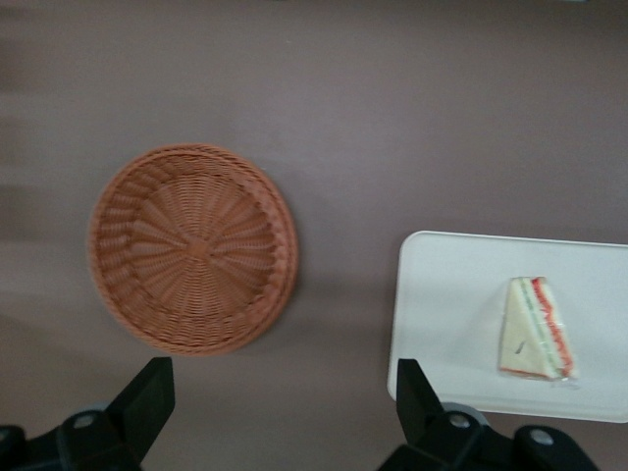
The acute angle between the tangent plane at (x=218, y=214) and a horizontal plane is 1°.
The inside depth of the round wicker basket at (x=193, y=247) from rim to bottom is 4.5cm.
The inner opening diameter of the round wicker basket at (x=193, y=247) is 27.6cm.
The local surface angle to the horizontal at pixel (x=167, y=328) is 49°.
